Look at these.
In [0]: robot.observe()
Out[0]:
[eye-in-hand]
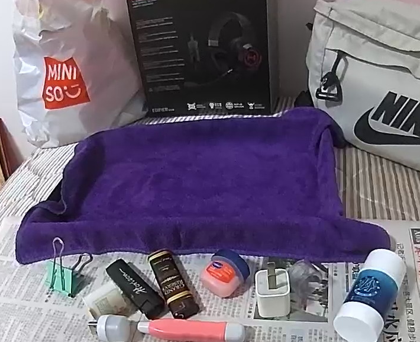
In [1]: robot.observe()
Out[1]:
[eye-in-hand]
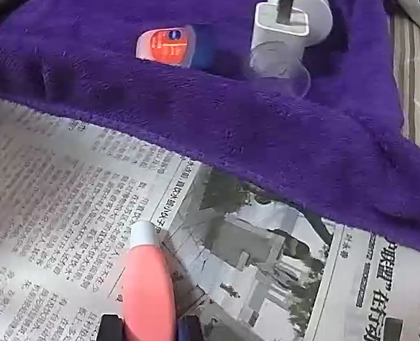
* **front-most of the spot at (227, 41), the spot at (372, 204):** spot at (372, 204)
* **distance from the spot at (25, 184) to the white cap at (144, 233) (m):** 0.059
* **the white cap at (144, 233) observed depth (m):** 0.135
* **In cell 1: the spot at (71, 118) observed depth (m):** 0.174
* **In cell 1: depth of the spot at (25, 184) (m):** 0.152
